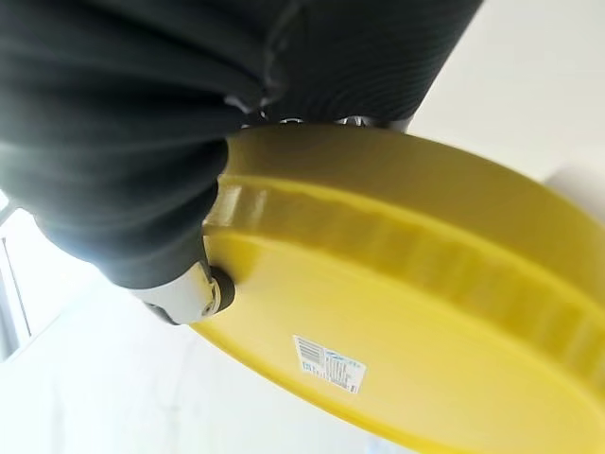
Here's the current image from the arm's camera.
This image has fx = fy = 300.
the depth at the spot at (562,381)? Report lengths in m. 0.062 m
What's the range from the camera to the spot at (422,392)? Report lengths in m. 0.138 m
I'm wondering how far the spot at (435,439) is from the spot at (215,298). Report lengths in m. 0.160 m
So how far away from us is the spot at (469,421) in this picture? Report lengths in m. 0.141 m
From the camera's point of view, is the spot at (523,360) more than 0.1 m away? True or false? false
